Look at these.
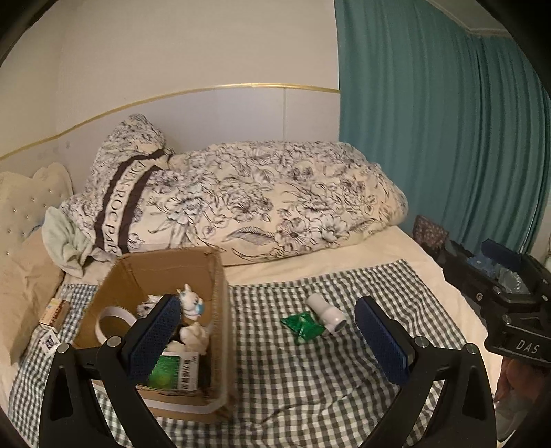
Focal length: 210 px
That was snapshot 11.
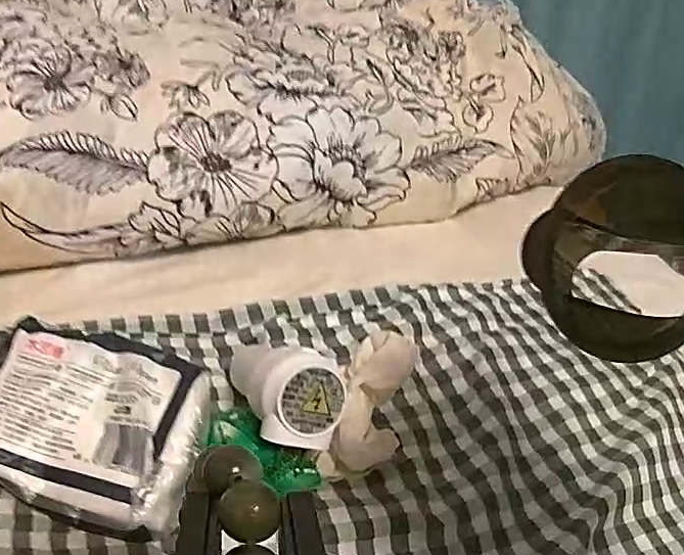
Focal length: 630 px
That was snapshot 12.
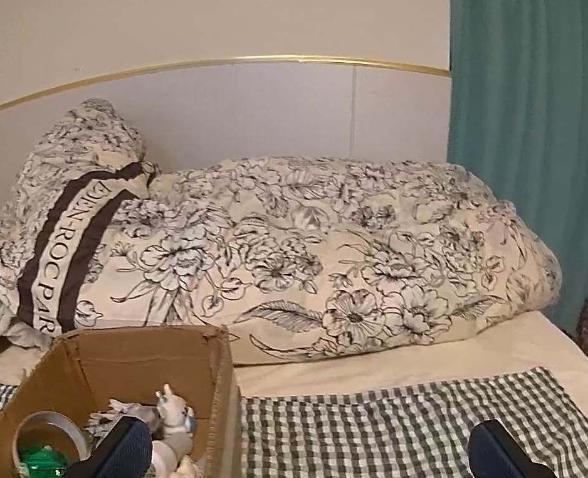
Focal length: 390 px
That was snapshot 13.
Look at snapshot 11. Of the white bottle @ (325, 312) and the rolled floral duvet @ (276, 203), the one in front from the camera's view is the white bottle.
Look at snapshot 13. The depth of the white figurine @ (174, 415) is 40.8 centimetres.
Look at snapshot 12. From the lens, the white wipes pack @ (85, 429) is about 28.1 centimetres away.
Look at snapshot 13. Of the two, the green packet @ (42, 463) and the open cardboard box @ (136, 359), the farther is the open cardboard box.
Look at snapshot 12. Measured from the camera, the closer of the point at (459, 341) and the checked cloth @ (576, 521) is the checked cloth @ (576, 521).
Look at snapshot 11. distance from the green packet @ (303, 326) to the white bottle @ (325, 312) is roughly 5.3 centimetres
